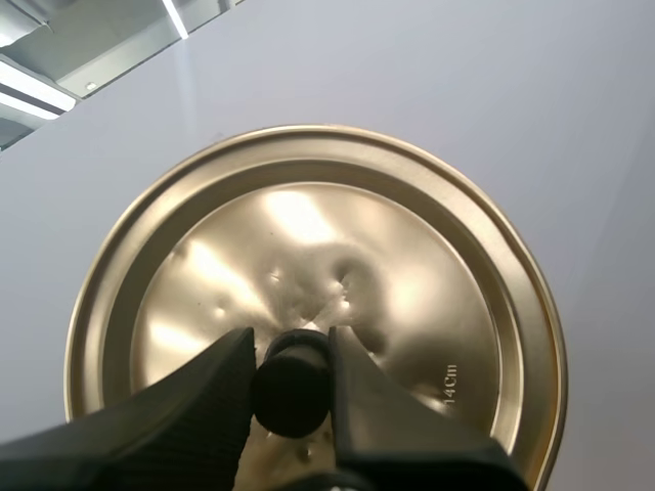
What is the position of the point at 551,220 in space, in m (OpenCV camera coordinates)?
(0.248, -0.022, 0.451)

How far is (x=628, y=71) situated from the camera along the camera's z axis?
443 mm

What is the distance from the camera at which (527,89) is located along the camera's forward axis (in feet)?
1.408

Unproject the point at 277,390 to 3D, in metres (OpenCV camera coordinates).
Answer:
(-0.015, 0.041, 0.108)

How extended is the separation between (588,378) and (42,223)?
0.660m

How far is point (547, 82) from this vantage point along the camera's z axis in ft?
1.414

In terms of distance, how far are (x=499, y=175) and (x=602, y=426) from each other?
0.359 meters

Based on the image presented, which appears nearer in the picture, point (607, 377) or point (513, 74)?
point (513, 74)

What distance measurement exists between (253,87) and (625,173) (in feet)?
1.442

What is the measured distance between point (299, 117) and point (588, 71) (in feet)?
1.062

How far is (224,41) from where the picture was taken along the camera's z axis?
1.463 feet

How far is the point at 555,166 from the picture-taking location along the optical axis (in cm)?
44.3

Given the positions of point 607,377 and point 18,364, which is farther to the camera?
point 607,377

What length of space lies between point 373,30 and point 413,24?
0.145 feet

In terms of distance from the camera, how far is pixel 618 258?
0.473 metres

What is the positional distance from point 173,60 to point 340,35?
0.623 feet

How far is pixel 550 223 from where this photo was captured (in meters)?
0.451

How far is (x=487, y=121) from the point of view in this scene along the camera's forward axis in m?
0.428

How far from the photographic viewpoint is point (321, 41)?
44.1 cm

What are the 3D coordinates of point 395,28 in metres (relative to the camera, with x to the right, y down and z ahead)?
(0.068, -0.231, 0.432)

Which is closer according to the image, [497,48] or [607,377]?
[497,48]
